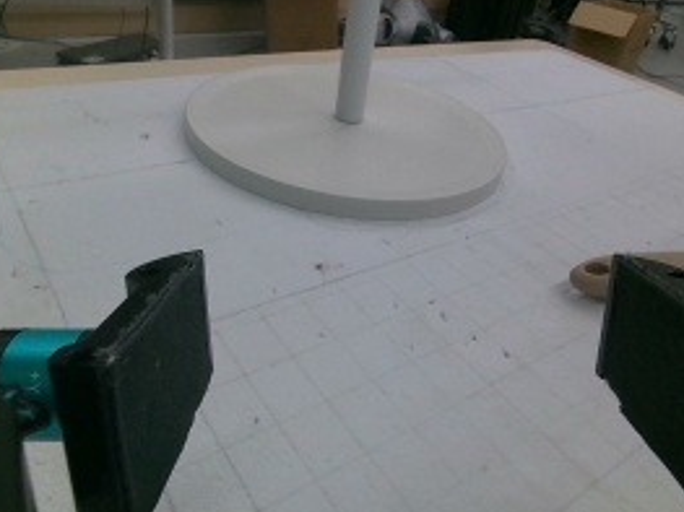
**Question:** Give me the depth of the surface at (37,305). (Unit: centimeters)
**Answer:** Looks like 21.6 cm.

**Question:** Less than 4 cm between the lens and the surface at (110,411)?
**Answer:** No.

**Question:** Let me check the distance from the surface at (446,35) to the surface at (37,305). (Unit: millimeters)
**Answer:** That's roughly 2641 mm.

